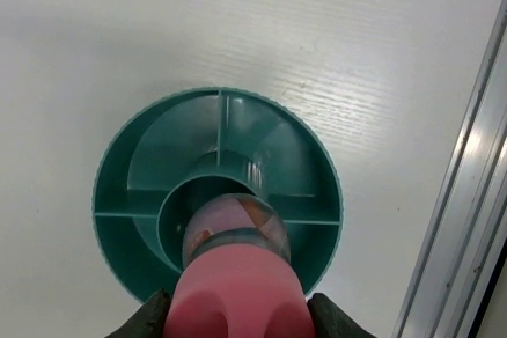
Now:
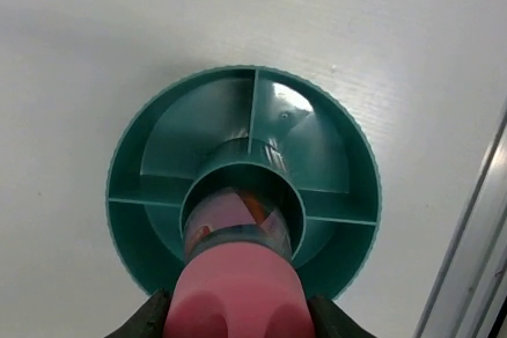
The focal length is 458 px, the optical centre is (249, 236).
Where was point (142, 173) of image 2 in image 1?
[129, 187]
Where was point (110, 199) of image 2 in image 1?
[97, 214]
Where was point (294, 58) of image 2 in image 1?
[265, 74]
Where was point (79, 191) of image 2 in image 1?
[73, 206]
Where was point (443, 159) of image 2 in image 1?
[413, 162]
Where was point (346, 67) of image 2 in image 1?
[314, 81]
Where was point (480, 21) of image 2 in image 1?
[440, 31]
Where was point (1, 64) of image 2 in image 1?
out of view
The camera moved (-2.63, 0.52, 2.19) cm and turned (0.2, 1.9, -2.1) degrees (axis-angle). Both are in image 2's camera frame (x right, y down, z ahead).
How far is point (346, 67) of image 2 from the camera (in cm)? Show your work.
Same point in image 1: (314, 81)
Lens distortion: small
Corrected for the turn = (314, 81) rotated by (-0.2, -1.9, 2.1) degrees = (304, 86)
Shift in x = 304 − 346 = -42 px
Pixels from centre = 304 − 249 = 55 px
Depth = (focal length × move right − pixels from centre × move ahead) / shift = (458 × (-2.63) − 55 × 2.19) / (-42) = (-1204.54 − 120.45) / (-42) = -1324.99 / (-42) = 31.5 cm
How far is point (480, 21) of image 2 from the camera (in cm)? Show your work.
Same point in image 1: (440, 31)
Lens distortion: small
Corrected for the turn = (440, 31) rotated by (-0.2, -1.9, 2.1) degrees = (429, 42)
Shift in x = 429 − 480 = -51 px
Pixels from centre = 429 − 249 = 180 px
Depth = (focal length × move right − pixels from centre × move ahead) / shift = (458 × (-2.63) − 180 × 2.19) / (-51) = (-1204.54 − 394.2) / (-51) = -1598.74 / (-51) = 31.3 cm
